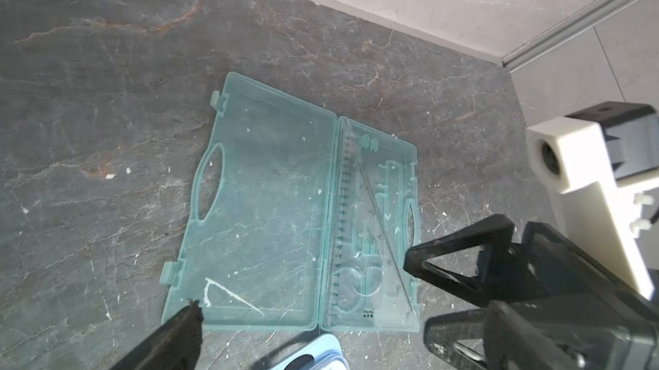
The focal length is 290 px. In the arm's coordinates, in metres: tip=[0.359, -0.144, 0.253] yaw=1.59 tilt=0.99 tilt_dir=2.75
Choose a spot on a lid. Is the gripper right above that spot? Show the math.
Lid: pixel (248, 265)
Where the gripper would land: (221, 304)
Gap right in the image: about 0.022 m
Gap up in the image: about 0.035 m
Image right, in the arm's axes = (cos(yaw), sin(yaw)) = (cos(1.59), sin(1.59)) = (-0.019, 1.000)
Image up, in the arm's axes = (-sin(yaw), cos(yaw)) = (-1.000, -0.019)
Move = gap right * image right + gap up * image up = 0.022 * (-0.019, 1.000) + 0.035 * (-1.000, -0.019) = (-0.035, 0.021) m
Goal = tip + move = (0.359, -0.144) + (-0.035, 0.021) = (0.324, -0.123) m
Distance to move = sqrt((-0.035)^2 + 0.021^2) = 0.041 m
Lined up (within 0.02 m)? 0.041 >= 0.02, so no
